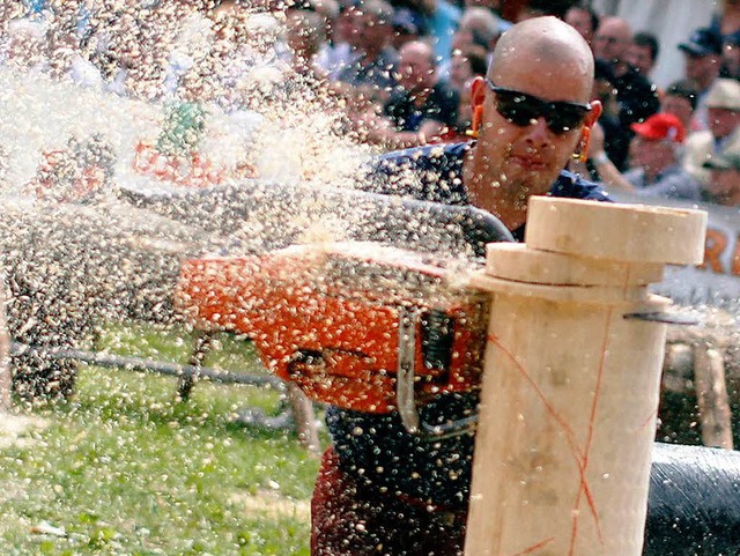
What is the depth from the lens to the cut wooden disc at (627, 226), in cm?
377.5
